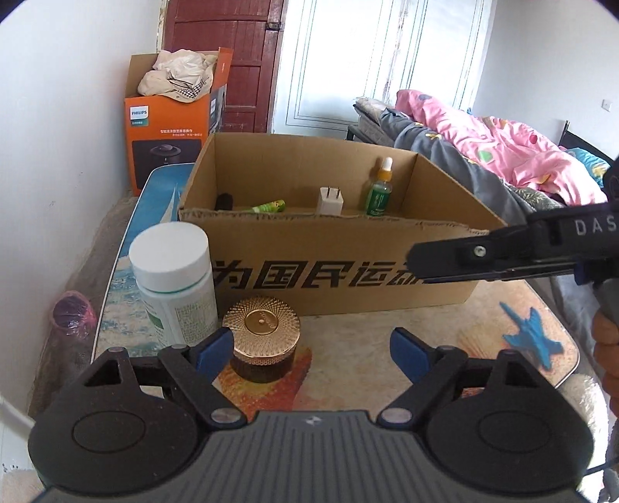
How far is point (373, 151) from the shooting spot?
39.7 cm

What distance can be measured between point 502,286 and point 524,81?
2875 mm

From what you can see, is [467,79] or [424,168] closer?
[424,168]

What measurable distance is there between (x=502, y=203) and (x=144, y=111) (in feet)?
4.617

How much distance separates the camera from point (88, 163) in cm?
87.3

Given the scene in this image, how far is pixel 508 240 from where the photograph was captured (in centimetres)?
9.8

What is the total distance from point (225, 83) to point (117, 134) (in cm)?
64.3

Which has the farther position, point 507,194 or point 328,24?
point 328,24

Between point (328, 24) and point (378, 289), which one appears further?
point (328, 24)

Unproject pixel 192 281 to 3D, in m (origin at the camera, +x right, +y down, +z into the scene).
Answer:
(-0.070, 0.010, 0.160)

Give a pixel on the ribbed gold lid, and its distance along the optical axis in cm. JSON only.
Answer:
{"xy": [262, 339], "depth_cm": 19.5}

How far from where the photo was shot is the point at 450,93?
6.445 feet

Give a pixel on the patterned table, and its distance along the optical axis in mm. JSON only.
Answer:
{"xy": [483, 321], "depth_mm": 302}

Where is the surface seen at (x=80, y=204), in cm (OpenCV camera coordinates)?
(-91.8, -23.8, 85.7)

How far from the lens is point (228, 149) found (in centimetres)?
35.6

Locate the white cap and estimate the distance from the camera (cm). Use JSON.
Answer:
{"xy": [174, 282], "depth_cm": 15.0}

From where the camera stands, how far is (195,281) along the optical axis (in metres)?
0.161

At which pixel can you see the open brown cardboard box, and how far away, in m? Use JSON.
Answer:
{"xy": [332, 266], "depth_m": 0.231}

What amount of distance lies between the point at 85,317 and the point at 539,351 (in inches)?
41.00

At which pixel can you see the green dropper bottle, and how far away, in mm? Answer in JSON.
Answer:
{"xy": [379, 190], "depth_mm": 410}

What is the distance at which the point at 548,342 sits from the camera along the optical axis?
0.940 ft

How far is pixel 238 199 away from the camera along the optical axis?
1.326ft
